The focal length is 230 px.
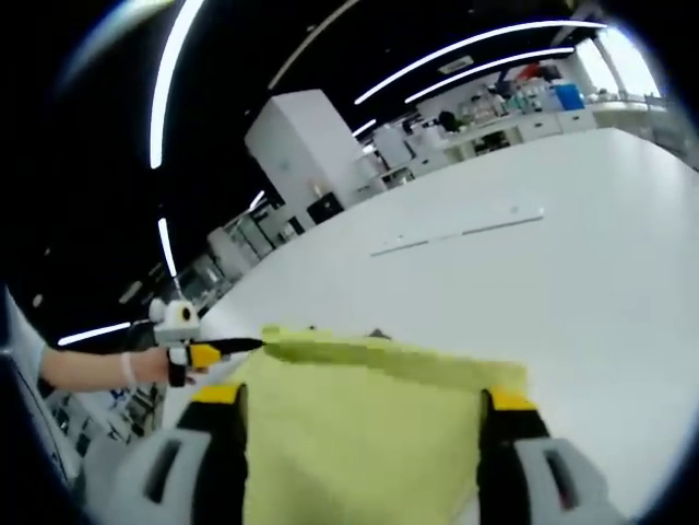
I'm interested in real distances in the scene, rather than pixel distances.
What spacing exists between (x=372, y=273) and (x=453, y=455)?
266mm

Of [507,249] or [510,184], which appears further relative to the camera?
[510,184]

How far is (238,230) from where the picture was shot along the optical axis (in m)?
5.213

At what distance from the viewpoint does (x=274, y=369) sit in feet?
0.851

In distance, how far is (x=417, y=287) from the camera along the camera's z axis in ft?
0.797

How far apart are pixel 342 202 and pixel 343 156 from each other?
75.0 centimetres

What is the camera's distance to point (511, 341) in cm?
12.6

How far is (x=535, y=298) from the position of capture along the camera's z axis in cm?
13.6

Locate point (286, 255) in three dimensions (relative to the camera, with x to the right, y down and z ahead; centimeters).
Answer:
(-34.2, -11.9, 102.6)

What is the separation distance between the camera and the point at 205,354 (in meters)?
0.260

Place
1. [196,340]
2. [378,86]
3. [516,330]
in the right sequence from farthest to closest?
[378,86]
[196,340]
[516,330]

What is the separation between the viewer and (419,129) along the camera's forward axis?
5.891 feet

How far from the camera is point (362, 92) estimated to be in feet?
12.624

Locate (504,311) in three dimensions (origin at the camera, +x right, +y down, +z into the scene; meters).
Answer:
(0.109, 0.023, 0.149)

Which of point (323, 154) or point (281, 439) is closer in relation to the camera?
point (281, 439)

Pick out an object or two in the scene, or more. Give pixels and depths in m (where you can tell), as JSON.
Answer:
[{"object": "white table", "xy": [567, 273]}, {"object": "white pillar", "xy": [295, 148], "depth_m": 2.511}]

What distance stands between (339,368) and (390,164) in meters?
2.408

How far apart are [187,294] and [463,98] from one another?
8.328m
